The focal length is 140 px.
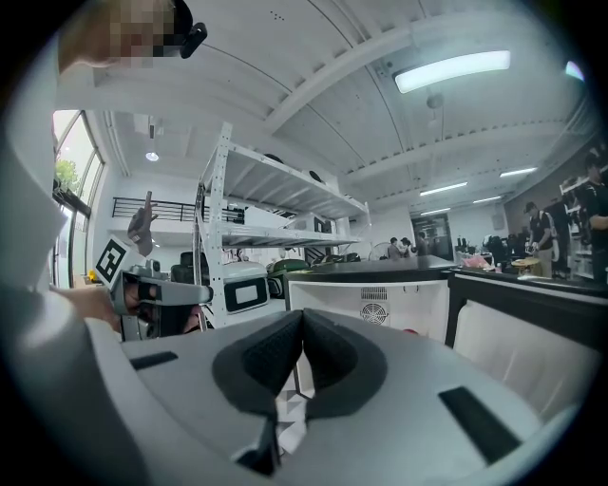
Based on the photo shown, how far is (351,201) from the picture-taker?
157.6 cm

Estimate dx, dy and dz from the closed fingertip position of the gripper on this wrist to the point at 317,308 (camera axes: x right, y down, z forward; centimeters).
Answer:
(5.6, 19.0, 37.7)

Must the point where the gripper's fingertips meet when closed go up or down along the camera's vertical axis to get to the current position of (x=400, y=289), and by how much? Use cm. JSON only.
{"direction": "down", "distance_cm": 10.1}

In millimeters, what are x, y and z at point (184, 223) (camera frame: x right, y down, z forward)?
(-4534, -638, 4511)

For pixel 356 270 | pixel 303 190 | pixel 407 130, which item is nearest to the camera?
pixel 356 270

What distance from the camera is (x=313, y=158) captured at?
204.8cm

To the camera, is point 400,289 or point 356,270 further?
point 400,289

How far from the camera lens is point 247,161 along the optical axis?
71.5cm

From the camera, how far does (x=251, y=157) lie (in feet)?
2.22

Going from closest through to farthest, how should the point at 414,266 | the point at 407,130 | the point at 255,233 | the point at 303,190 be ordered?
1. the point at 414,266
2. the point at 255,233
3. the point at 303,190
4. the point at 407,130

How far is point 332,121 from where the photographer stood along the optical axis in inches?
58.29

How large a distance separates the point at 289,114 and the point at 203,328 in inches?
80.61

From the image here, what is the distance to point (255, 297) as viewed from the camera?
2.400 feet

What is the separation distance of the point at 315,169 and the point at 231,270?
2.00 metres

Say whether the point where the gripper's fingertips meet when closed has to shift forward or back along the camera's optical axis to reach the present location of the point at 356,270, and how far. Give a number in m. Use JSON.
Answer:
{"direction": "forward", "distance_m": 0.216}

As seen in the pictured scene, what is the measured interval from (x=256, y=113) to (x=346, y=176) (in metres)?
2.10

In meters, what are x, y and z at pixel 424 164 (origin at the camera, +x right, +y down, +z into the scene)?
(2.424, -1.530, 2.190)

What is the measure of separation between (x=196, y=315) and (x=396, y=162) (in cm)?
306.1

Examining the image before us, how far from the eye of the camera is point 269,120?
132.2 centimetres

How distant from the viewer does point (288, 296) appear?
405 mm

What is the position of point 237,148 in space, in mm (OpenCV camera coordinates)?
(-335, -466, 617)

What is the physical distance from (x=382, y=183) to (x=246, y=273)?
11.949 ft

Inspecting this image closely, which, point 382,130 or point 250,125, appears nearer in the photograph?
point 250,125

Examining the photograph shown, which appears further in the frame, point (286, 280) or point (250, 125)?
point (250, 125)

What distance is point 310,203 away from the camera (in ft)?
5.00

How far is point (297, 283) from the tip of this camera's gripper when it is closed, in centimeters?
28.8

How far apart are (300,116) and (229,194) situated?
125.5 centimetres
